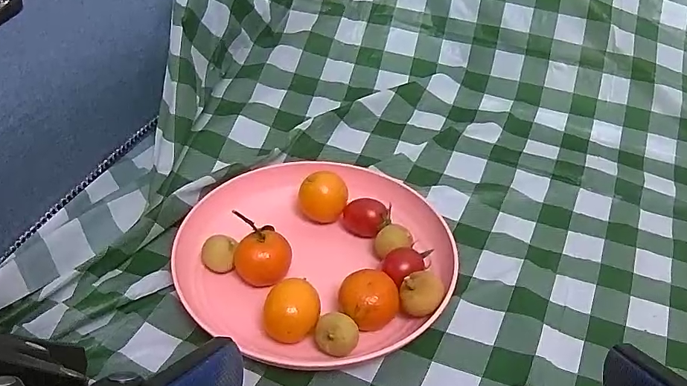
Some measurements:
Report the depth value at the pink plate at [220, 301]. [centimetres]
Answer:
Approximately 35.4 centimetres.
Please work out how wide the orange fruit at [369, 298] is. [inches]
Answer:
It's about 1.5 inches across.
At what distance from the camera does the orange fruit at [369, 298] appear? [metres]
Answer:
Somewhere near 0.341 metres.
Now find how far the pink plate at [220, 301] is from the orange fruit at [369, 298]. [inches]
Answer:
4.1 inches
